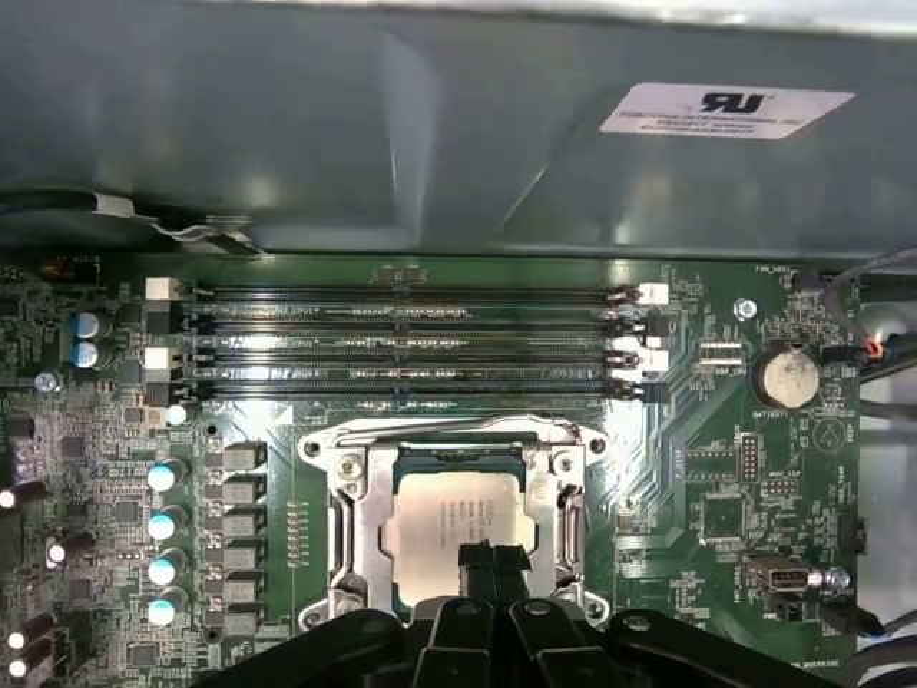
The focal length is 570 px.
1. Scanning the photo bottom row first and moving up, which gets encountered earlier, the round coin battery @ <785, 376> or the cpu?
The cpu.
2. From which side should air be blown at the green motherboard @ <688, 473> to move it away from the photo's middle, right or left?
Left.
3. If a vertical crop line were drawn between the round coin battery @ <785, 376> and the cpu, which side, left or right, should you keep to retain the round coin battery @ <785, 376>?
Right.
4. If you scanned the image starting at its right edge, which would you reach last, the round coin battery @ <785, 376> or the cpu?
The cpu.
